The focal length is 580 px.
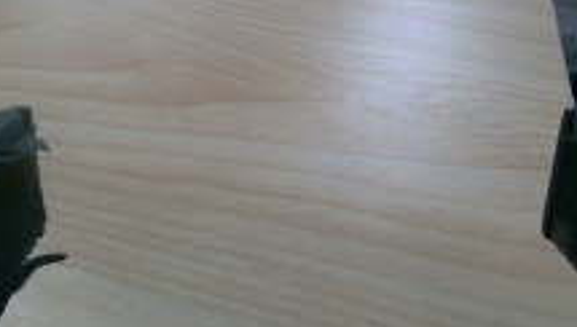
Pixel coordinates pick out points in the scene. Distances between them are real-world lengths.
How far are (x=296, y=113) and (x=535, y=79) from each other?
0.428 feet

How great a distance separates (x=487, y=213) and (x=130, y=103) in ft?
0.50

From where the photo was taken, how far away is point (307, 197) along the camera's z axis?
0.23 m

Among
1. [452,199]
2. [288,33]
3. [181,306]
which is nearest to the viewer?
[181,306]

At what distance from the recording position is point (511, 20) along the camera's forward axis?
1.112 feet

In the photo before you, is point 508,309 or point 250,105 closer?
point 508,309

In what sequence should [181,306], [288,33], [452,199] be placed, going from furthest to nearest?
[288,33]
[452,199]
[181,306]

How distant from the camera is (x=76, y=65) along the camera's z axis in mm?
260

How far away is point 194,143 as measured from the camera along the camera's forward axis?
0.782ft

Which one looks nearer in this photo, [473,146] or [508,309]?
[508,309]

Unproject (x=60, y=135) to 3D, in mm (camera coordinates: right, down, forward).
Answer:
(-93, -11, 231)

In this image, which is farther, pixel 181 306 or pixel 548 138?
pixel 548 138

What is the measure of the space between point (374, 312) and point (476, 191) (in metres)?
0.07

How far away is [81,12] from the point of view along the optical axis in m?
0.29

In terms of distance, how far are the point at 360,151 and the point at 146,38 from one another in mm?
120

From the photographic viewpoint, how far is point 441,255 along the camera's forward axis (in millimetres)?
219

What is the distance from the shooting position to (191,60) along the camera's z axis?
0.28 metres

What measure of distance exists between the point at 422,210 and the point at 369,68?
0.288ft

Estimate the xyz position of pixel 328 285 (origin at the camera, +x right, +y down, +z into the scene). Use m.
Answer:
(0.013, 0.041, 0.203)

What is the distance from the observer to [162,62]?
0.27 meters

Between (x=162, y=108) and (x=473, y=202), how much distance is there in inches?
5.27

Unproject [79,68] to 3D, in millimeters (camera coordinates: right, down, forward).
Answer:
(-97, -44, 259)

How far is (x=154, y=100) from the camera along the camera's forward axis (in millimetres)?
252
